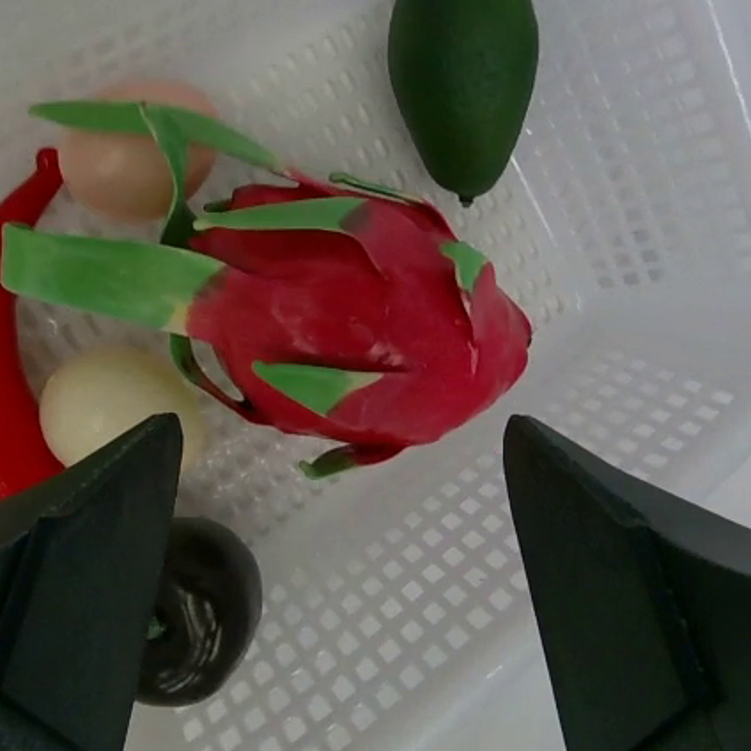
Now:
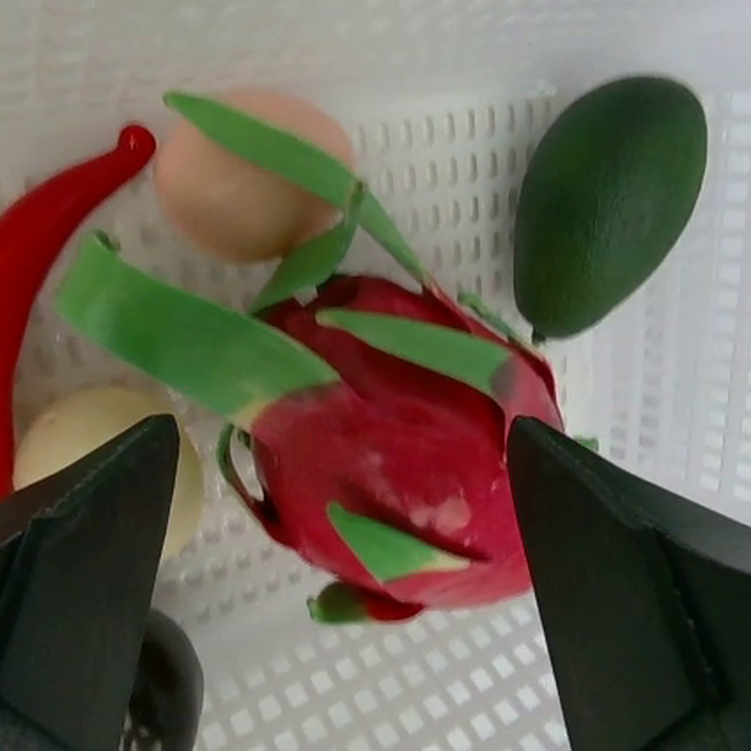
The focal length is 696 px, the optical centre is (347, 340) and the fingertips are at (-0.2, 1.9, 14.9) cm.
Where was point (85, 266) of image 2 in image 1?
[12, 247]
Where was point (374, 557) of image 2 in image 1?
[308, 396]
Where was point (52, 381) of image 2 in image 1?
[58, 361]
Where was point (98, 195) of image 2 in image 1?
[37, 211]
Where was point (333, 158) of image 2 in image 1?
[181, 108]
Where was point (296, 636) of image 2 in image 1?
[361, 539]
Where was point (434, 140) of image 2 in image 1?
[304, 72]
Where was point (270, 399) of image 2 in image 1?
[187, 303]
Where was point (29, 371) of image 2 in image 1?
[41, 359]
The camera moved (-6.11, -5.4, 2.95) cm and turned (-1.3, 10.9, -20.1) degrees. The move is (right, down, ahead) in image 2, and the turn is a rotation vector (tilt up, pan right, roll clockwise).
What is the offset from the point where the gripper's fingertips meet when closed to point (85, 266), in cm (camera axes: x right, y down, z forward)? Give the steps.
In image 1: (12, 247)
Lens distortion: small
With the camera's turn undone = (12, 247) rotated by (1.3, -10.9, 20.1) degrees = (-105, 72)
Parallax in y = 72 - 266 = -194 px
Pixels from centre = 72 - 340 = -268 px
Depth = (focal length * move down - pixels from centre * move ahead) / parallax = (696 * (-5.4) - (-268) * 2.95) / (-194) = (-3758.4 - (-790.6)) / (-194) = -2967.8 / (-194) = 15.3 cm
Right of the camera = (x - centre x) * depth / focal length = (85 - 347) * 15.3 / 696 = -5.8 cm
Down from the camera = (y - centre y) * depth / focal length = (266 - 340) * 15.3 / 696 = -1.6 cm
Offset = (right, down, depth) - fingertips = (-5.8, -1.6, 15.3) - (-0.2, 1.9, 14.9) = (-5.6, -3.5, 0.4) cm
Between the fingers? no
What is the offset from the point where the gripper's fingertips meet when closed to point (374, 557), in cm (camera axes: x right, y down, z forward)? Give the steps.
In image 1: (308, 396)
Lens distortion: small
With the camera's turn undone = (308, 396) rotated by (1.3, -10.9, 20.1) degrees = (160, 341)
Parallax in y = 341 - 557 = -216 px
Pixels from centre = 341 - 340 = 1 px
Depth = (focal length * move down - pixels from centre * move ahead) / parallax = (696 * (-5.4) - 1 * 2.95) / (-216) = (-3758.4 - 2.95) / (-216) = -3761.35 / (-216) = 17.4 cm
Right of the camera = (x - centre x) * depth / focal length = (374 - 347) * 17.4 / 696 = 0.7 cm
Down from the camera = (y - centre y) * depth / focal length = (557 - 340) * 17.4 / 696 = 5.4 cm
Offset = (right, down, depth) - fingertips = (0.7, 5.4, 17.4) - (-0.2, 1.9, 14.9) = (0.9, 3.5, 2.5) cm
Between the fingers? no
